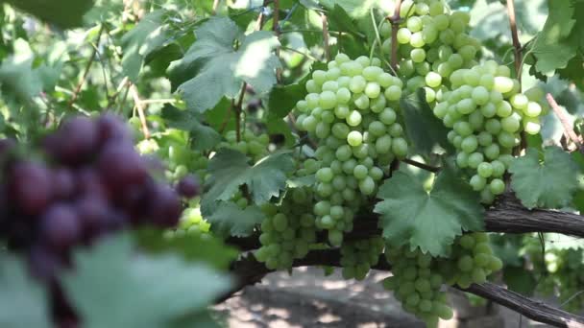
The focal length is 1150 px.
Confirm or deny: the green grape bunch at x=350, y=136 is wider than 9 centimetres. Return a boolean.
true

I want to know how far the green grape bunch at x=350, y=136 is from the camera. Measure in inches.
46.7 inches

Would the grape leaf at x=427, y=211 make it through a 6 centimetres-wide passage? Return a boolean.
false

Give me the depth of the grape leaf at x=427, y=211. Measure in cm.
119.8 centimetres

